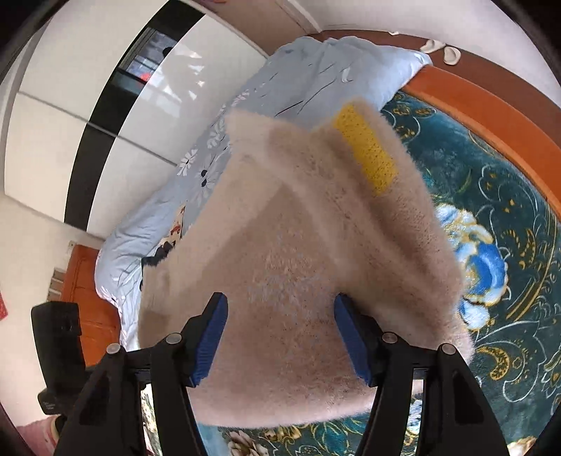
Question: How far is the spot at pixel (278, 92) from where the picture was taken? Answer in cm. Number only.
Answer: 58.3

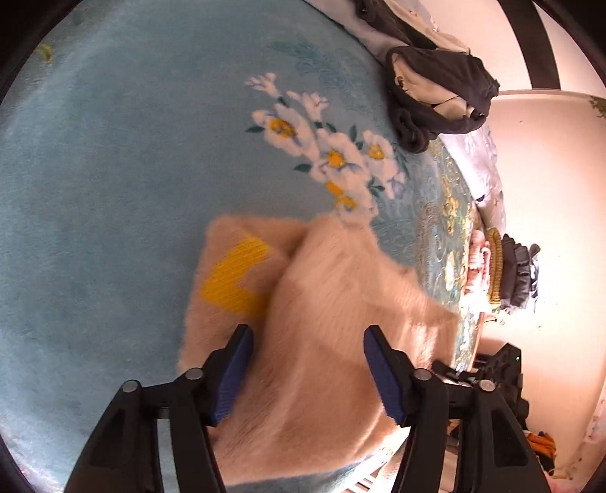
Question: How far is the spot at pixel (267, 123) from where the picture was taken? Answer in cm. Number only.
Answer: 16.8

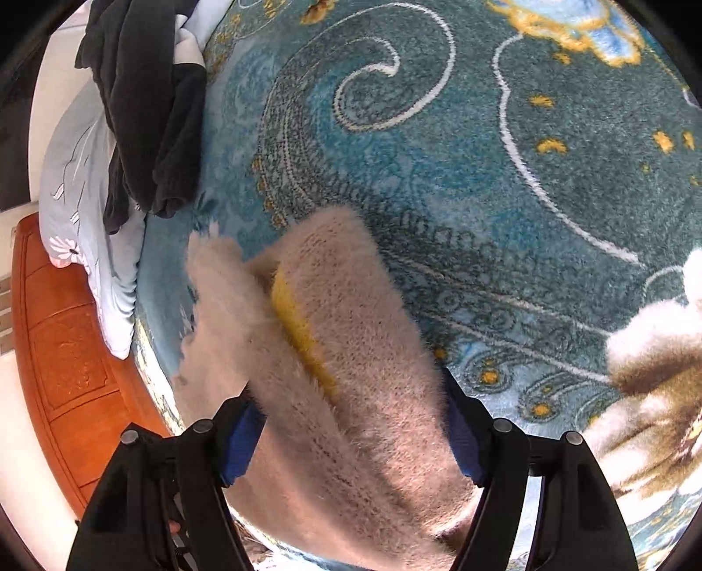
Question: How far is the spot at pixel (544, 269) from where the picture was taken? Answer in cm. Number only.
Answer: 7.8

